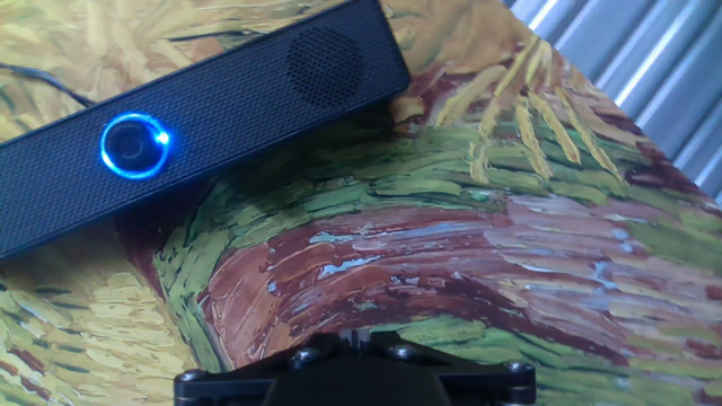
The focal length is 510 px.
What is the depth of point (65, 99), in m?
0.336
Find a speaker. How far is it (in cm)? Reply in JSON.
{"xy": [151, 140], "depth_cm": 28.3}
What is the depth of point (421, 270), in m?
0.347
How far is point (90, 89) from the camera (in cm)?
33.7
